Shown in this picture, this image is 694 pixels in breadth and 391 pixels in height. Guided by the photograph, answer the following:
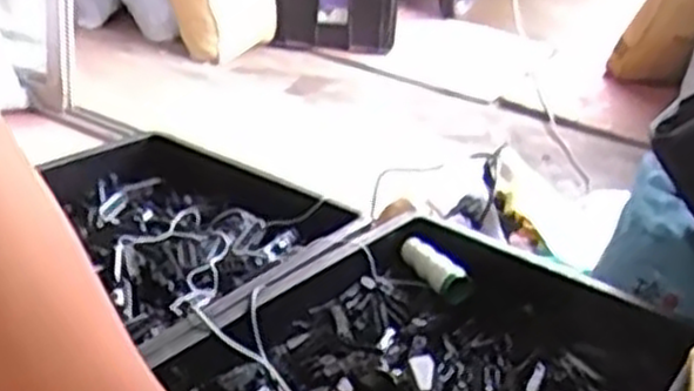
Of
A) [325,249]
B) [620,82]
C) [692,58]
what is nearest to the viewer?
[325,249]

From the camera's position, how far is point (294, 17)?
2.93 metres

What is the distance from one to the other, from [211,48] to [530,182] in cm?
137.8

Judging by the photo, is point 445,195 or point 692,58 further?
point 692,58

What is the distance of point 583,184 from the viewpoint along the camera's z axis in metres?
2.11

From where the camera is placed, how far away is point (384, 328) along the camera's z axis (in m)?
1.03

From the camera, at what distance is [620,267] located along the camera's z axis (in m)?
1.14

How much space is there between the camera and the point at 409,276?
3.677 feet

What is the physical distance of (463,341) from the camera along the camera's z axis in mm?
1019

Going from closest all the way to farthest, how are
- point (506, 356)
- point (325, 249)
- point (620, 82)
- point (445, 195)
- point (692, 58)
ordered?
point (506, 356)
point (325, 249)
point (445, 195)
point (692, 58)
point (620, 82)

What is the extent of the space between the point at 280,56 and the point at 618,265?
1921 millimetres

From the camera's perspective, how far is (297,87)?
2622 mm

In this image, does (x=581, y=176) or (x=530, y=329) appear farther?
(x=581, y=176)

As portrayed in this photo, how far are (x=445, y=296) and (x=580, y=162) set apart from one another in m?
1.24

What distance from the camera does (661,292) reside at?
42.92 inches

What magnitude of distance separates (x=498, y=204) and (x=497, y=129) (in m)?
1.09

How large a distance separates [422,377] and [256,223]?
37.1cm

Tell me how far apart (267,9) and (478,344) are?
210.3 centimetres

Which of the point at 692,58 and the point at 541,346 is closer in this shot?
the point at 541,346

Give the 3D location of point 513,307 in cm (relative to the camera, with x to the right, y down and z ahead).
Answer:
(20.0, 13.4, 108.3)

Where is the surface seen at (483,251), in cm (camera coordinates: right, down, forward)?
(16.9, 7.0, 111.8)

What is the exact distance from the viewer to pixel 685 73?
100.10 inches

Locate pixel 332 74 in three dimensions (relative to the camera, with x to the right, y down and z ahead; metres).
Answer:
(-0.043, -0.365, 2.717)
